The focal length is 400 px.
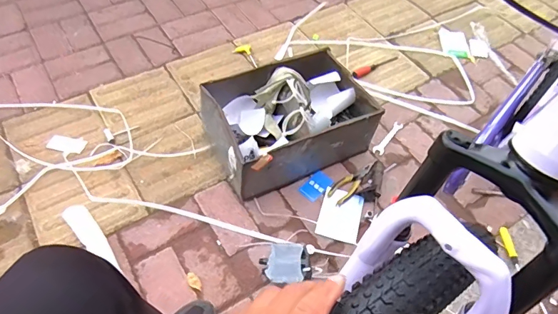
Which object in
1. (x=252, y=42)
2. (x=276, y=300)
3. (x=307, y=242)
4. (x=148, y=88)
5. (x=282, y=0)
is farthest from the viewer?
(x=282, y=0)

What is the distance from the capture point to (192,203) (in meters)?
1.038

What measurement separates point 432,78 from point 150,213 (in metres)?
0.999

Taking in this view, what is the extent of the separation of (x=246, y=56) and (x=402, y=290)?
44.93 inches

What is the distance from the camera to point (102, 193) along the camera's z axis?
1030 mm

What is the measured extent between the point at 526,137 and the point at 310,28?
1.248 m

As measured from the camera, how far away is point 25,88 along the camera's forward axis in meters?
1.239

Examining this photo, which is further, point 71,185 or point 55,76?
point 55,76

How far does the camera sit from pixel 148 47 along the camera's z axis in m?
1.397

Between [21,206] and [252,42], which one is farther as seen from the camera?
[252,42]

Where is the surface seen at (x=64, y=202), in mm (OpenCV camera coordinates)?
(-535, 113, 1008)

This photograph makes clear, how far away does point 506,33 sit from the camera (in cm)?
152.4

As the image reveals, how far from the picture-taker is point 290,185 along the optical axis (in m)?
1.079

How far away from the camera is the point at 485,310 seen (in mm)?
346

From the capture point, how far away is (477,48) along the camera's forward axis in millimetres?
1472

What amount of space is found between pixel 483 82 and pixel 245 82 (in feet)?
2.693

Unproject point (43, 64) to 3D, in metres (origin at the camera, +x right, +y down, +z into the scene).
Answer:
(-0.761, -0.299, 1.308)

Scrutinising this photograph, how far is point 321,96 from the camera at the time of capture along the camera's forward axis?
1.150 meters

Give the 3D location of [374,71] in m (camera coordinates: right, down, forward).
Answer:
(0.323, -0.292, 1.371)

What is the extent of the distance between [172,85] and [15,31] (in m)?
0.570

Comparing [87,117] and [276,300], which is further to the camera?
[87,117]

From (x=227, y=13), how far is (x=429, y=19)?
2.556 feet

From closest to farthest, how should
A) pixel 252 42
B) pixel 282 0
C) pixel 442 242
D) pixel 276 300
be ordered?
pixel 276 300 < pixel 442 242 < pixel 252 42 < pixel 282 0
